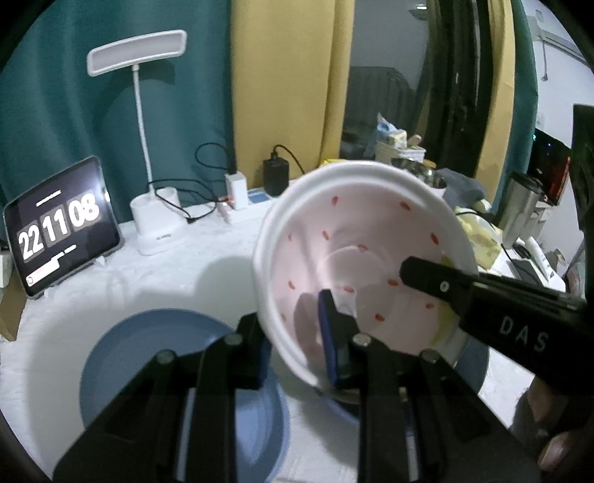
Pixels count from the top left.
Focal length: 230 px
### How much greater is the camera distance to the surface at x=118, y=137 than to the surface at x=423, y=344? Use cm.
17.3

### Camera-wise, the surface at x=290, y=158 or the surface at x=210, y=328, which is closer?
surface at x=210, y=328

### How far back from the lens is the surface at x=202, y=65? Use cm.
29.2

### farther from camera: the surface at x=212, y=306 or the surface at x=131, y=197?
surface at x=131, y=197

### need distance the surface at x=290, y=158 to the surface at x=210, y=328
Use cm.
37.1

